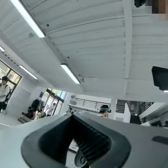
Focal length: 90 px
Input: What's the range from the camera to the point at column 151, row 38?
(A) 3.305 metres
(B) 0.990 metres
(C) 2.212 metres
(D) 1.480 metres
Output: (D) 1.480 metres
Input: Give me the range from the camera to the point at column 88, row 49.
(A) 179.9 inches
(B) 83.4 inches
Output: (B) 83.4 inches
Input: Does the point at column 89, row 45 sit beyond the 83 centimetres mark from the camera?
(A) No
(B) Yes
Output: (B) Yes
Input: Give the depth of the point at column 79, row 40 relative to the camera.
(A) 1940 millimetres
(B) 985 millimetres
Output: (A) 1940 millimetres
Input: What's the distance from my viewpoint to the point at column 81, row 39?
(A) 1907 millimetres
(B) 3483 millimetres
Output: (A) 1907 millimetres
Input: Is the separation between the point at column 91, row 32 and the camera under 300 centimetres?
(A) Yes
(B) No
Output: (A) Yes
